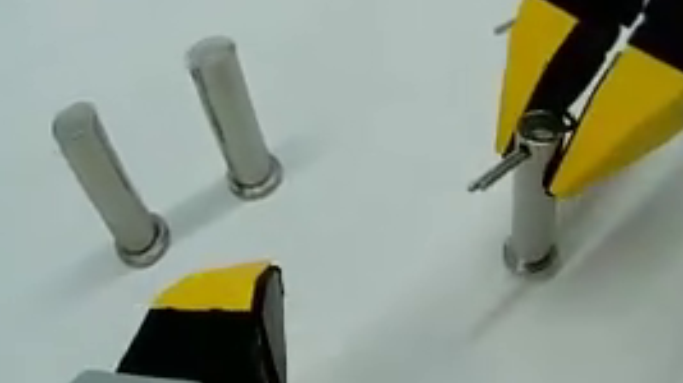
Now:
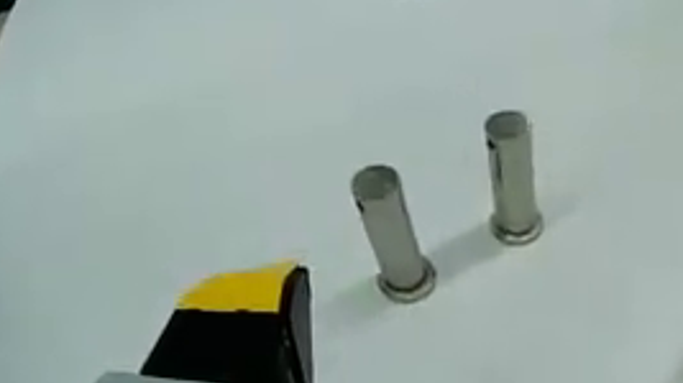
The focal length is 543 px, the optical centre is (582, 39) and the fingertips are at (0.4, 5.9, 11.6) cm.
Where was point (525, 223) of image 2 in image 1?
[258, 173]
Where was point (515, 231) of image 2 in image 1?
[249, 183]
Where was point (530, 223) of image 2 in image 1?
[265, 173]
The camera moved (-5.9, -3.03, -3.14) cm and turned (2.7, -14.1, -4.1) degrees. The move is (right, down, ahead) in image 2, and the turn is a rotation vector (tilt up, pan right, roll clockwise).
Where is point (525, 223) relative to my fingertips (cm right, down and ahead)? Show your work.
Same point in image 1: (258, 173)
Lens distortion: too large to triangulate
Estimated depth ≈ 23.9 cm
Right of the camera ≈ -2.6 cm
Down from the camera ≈ 8.5 cm
Offset = (right, down, depth) - fingertips = (-2.6, 8.5, 23.9) - (0.4, 5.9, 11.6) = (-3.0, 2.6, 12.3) cm
Between the fingers? no
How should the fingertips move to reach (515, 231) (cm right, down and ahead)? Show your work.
Same point in image 1: (249, 183)
Lens distortion: too large to triangulate
Estimated depth ≈ 24.0 cm
Right of the camera ≈ -3.1 cm
Down from the camera ≈ 8.9 cm
Offset = (right, down, depth) - fingertips = (-3.1, 8.9, 24.0) - (0.4, 5.9, 11.6) = (-3.5, 3.0, 12.4) cm
Between the fingers? no
